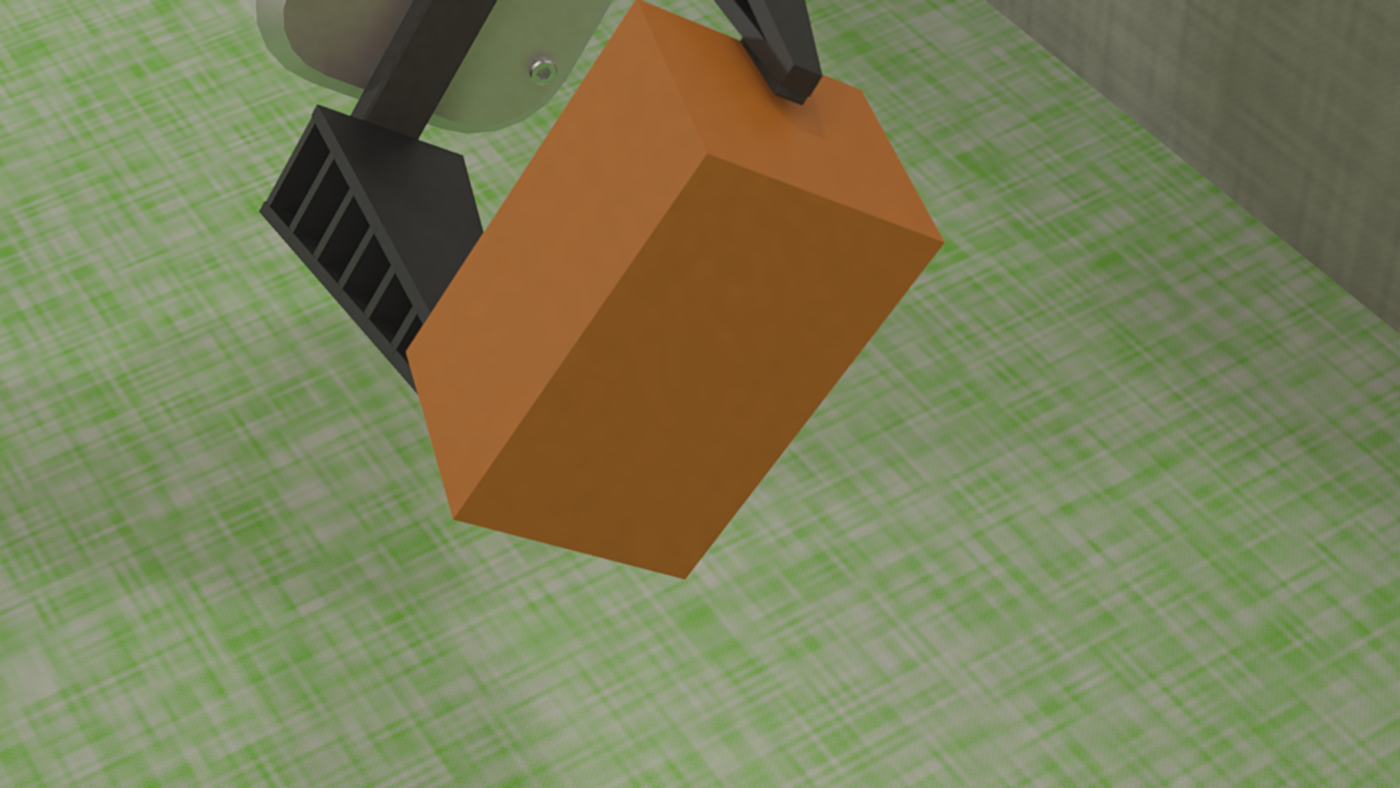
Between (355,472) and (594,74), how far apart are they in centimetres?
28.3

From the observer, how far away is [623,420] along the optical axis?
32.4cm

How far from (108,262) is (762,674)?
223 mm

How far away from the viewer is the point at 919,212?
12.64 inches

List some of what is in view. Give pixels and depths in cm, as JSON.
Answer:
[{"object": "block", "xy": [664, 299], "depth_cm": 31.2}]

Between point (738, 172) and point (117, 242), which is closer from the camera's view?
point (738, 172)

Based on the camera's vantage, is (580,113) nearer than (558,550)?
Yes

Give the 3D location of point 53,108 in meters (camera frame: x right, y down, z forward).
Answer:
(-0.184, -0.081, 0.701)

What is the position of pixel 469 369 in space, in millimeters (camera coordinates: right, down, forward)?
(-31, -3, 335)

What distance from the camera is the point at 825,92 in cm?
33.5

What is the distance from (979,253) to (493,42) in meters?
0.24

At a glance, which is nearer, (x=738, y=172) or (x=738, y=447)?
(x=738, y=172)

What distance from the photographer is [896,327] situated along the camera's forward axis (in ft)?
2.05

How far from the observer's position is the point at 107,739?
1.767ft

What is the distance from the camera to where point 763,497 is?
584 mm

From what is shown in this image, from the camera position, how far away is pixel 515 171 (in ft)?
2.21

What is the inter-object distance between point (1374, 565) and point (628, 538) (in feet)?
0.91

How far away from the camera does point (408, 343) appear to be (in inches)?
15.03
